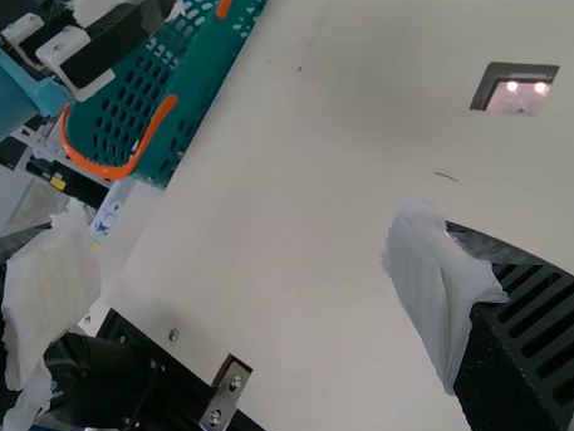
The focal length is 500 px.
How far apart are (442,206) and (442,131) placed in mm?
78

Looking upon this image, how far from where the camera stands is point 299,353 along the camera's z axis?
1.517ft

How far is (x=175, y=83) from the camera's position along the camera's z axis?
649 millimetres

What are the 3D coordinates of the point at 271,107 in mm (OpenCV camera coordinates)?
(-19, -134, 622)

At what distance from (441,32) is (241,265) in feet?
1.063

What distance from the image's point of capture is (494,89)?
1.507 ft

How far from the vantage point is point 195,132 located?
27.46 inches

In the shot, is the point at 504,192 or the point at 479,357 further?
the point at 504,192

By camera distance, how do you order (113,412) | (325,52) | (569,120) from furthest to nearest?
1. (325,52)
2. (113,412)
3. (569,120)

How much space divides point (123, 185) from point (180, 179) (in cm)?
58.0

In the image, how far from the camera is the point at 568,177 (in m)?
0.392

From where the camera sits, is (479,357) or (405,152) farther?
(405,152)

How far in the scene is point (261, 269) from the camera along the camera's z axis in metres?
0.529

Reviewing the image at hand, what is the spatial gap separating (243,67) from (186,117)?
105mm

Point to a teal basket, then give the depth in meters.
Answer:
[209, 74], 0.683 meters

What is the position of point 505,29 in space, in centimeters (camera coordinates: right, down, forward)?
(20.7, -17.6, 47.8)

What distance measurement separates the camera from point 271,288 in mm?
512

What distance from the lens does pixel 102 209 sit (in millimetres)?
1267
